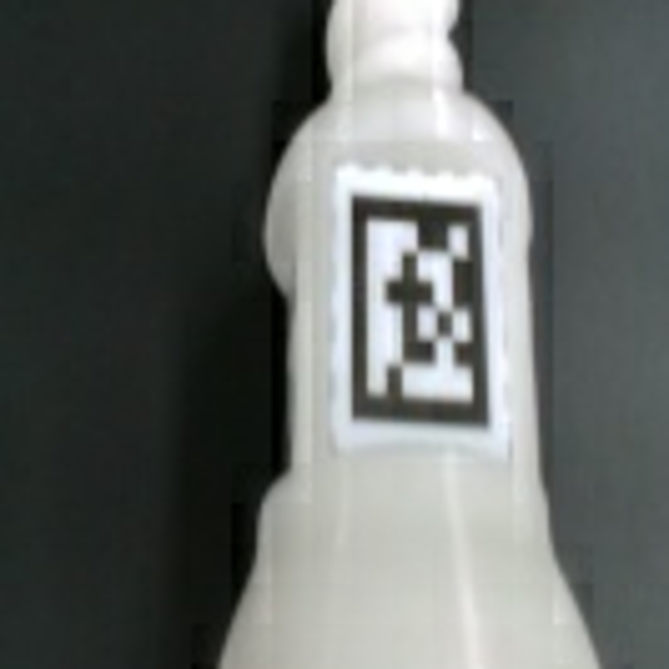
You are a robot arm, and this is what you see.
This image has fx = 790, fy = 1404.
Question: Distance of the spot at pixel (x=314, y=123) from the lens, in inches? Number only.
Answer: 4.9

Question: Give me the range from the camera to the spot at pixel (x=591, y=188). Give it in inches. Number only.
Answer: 6.6

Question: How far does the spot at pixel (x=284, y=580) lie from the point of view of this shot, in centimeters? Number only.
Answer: 10.5

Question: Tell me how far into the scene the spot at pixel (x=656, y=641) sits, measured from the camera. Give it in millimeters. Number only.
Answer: 155

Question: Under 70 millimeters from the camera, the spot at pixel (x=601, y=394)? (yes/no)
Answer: No.

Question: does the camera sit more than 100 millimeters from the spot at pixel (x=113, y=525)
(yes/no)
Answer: Yes.

